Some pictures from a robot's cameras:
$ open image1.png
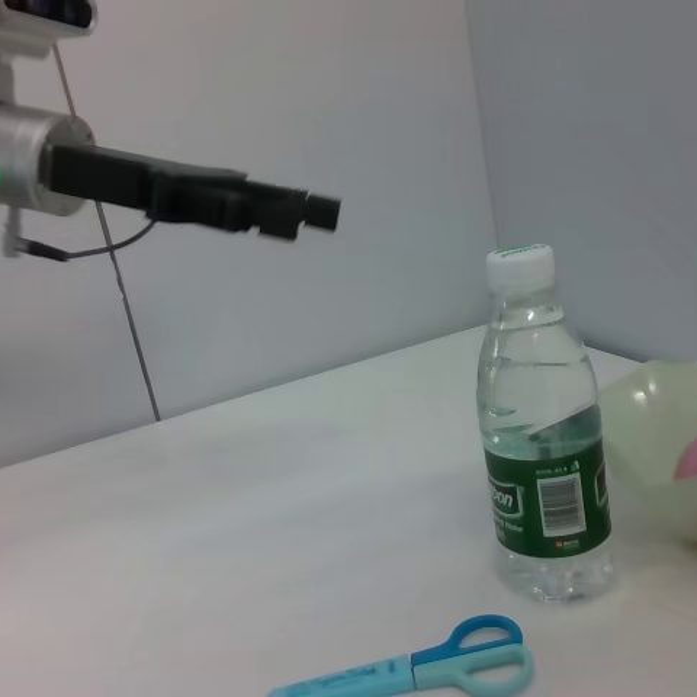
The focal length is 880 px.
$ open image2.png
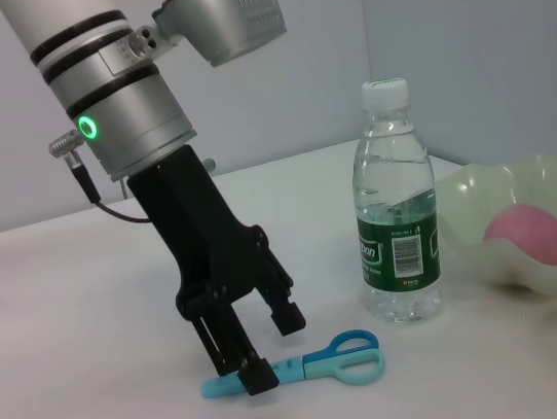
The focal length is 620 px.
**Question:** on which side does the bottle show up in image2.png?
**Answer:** right

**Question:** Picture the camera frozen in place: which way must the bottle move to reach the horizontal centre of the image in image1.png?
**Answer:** left

